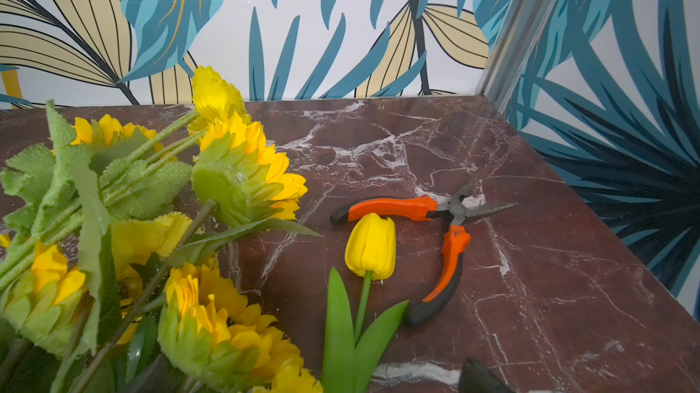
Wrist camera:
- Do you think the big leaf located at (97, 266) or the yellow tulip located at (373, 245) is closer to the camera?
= big leaf
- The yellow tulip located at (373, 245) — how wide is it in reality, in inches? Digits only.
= 1.3
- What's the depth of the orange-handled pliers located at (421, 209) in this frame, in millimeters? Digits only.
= 249
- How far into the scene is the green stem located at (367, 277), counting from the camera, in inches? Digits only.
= 8.0
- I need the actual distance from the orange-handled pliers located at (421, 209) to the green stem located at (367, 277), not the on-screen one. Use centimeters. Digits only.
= 8.4
